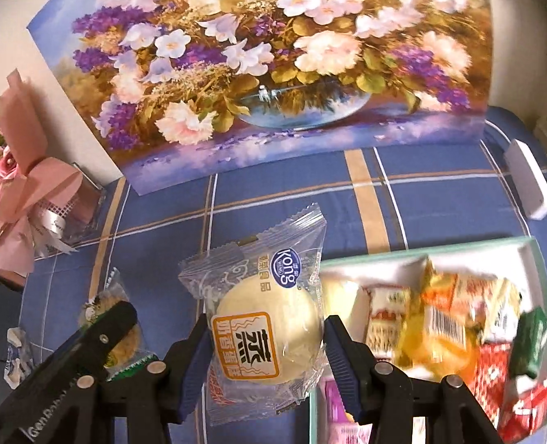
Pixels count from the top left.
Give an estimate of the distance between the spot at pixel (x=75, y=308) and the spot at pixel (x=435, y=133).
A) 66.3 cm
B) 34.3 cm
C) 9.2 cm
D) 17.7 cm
A)
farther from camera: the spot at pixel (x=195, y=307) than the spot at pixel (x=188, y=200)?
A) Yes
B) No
B)
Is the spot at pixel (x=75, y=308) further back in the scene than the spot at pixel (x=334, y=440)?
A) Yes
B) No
A)
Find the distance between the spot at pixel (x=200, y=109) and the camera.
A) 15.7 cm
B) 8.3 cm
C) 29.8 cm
C)
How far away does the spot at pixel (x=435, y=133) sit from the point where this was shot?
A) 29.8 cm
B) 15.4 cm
A)
